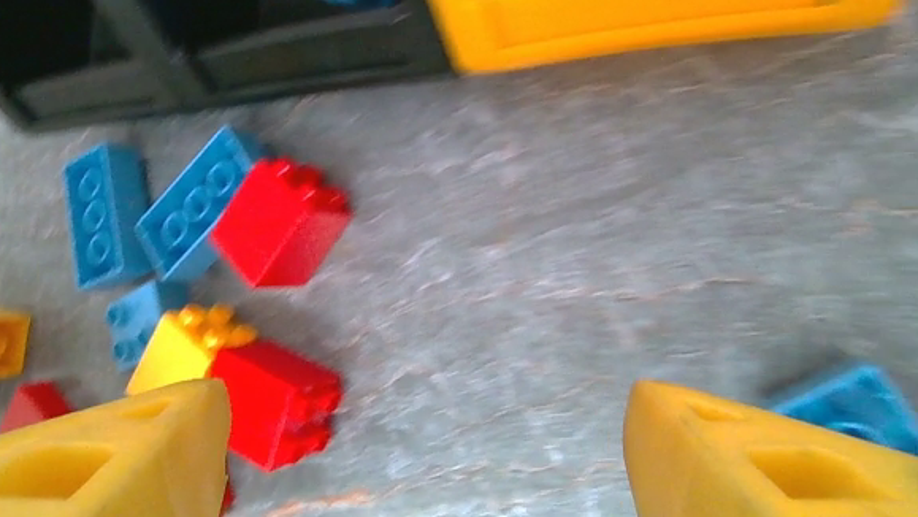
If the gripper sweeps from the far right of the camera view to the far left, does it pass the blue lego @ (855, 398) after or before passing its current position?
before
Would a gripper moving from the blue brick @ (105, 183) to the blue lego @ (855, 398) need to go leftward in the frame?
no
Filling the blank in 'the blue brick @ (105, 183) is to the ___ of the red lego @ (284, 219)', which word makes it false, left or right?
right
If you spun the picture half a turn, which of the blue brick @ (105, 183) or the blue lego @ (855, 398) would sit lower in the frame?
the blue brick
